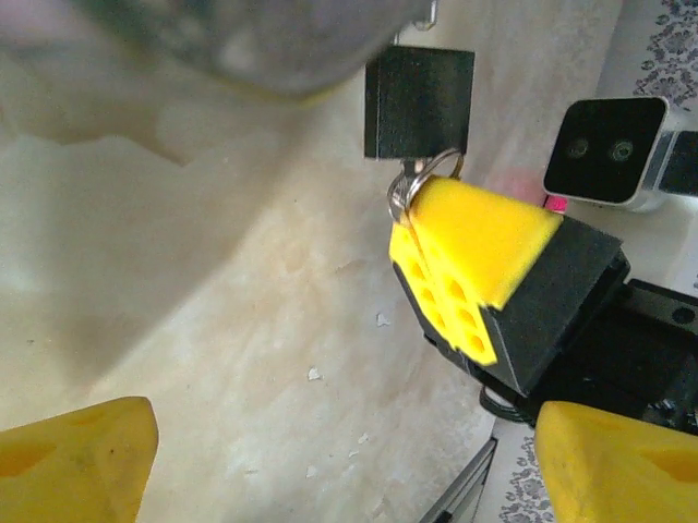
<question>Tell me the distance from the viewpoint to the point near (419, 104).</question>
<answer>112 mm</answer>
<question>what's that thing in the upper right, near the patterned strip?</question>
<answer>It's a silver-and-black camera-like device with two lenses on its front.</answer>
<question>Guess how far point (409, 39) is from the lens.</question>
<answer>169 mm</answer>
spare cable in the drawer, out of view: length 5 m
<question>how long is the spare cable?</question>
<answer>The spare cable is 5 m long.</answer>
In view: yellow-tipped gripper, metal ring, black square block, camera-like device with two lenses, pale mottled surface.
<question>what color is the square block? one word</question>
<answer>Black</answer>
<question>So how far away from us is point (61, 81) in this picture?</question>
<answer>78 mm</answer>
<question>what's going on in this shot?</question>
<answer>A black and yellow gripper is at a metal ring attached to a black square block, above a pale mottled surface, with two yellow fingertips at the bottom edge.</answer>
